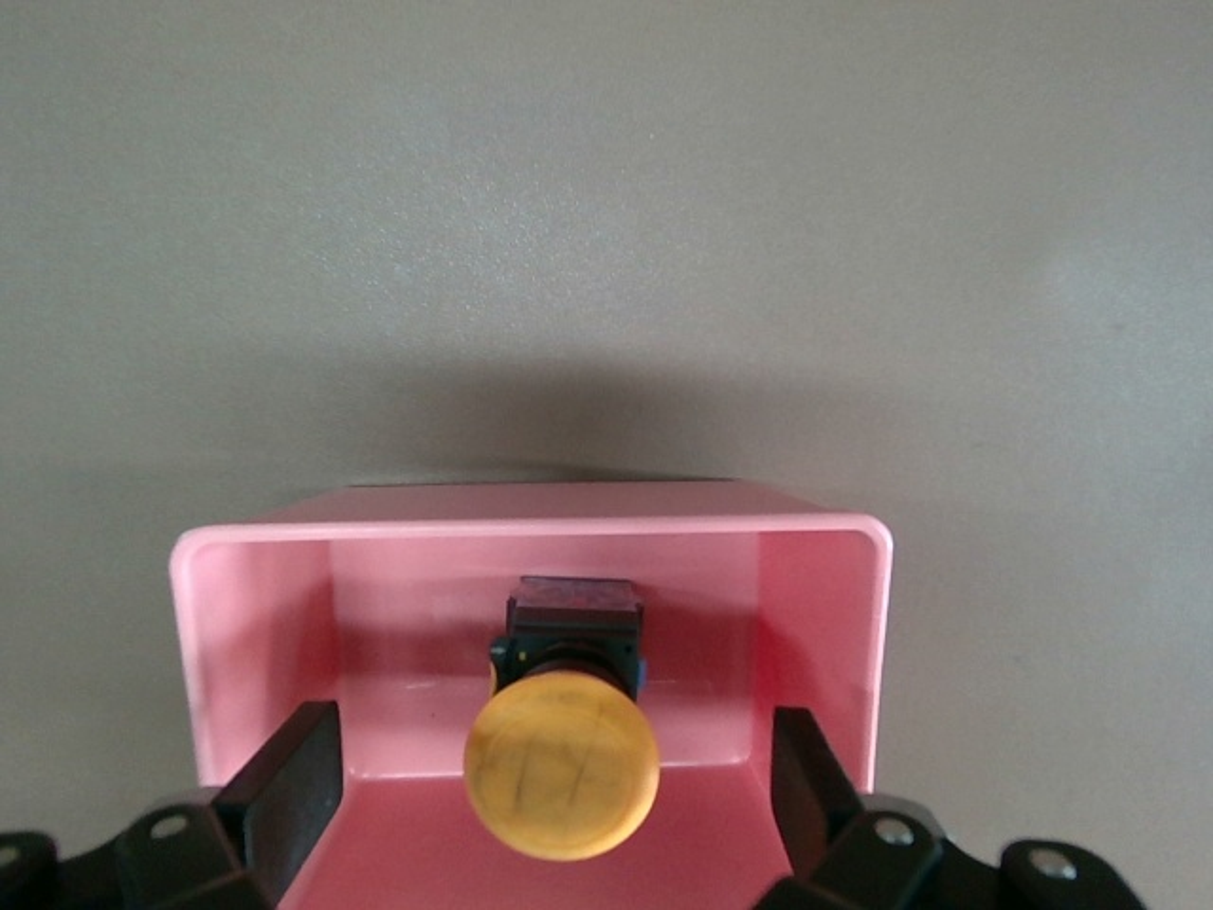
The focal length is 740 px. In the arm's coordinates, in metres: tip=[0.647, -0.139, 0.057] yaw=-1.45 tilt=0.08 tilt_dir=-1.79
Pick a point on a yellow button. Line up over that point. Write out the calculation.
Yellow button: pixel (561, 759)
Going straight down, the gripper lands at: (563, 724)
Error right in the picture ≈ 0.000 m
Error up in the picture ≈ 0.005 m, ignoring height (the point only appears below the landing spot because of the viewpoint)
Picture right, in the arm's axes = (cos(yaw), sin(yaw)) = (cos(-1.45), sin(-1.45)) = (0.121, -0.993)
Picture up, in the arm's axes = (-sin(yaw), cos(yaw)) = (0.993, 0.121)
Move = error right * picture right + error up * picture up = 0.000 * (0.121, -0.993) + 0.005 * (0.993, 0.121) = (0.005, 0.001) m
New position = tip + move = (0.647, -0.139) + (0.005, 0.001) = (0.652, -0.138) m
Length of the move = sqrt(0.005^2 + 0.001^2) = 0.005 m
Already lined up (within 0.02 m)? 0.005 < 0.02, so yes
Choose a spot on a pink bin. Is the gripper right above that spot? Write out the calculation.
Pink bin: pixel (834, 588)
Going straight down, the gripper lands at: (563, 724)
Error right in the picture ≈ 0.066 m
Error up in the picture ≈ 0.026 m
Picture right, in the arm's axes = (cos(yaw), sin(yaw)) = (cos(-1.45), sin(-1.45)) = (0.121, -0.993)
Picture up, in the arm's axes = (-sin(yaw), cos(yaw)) = (0.993, 0.121)
Move = error right * picture right + error up * picture up = 0.066 * (0.121, -0.993) + 0.026 * (0.993, 0.121) = (0.034, -0.062) m
New position = tip + move = (0.647, -0.139) + (0.034, -0.062) = (0.681, -0.201) m
Length of the move = sqrt(0.034^2 + (-0.062)^2) = 0.071 m
Lined up (within 0.02 m)? 0.071 >= 0.02, so no
